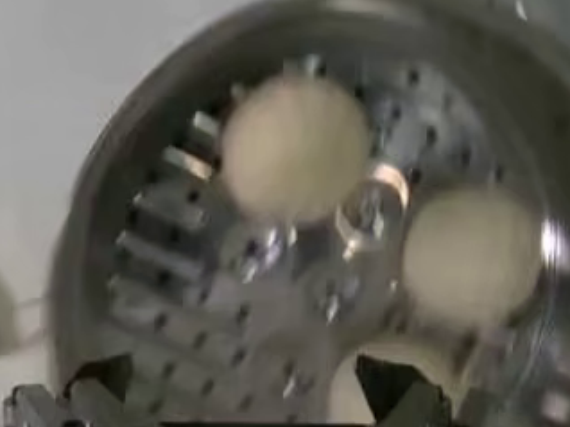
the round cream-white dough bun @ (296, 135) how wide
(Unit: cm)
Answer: 7.1 cm.
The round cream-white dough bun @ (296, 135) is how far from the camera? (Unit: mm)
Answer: 274 mm.
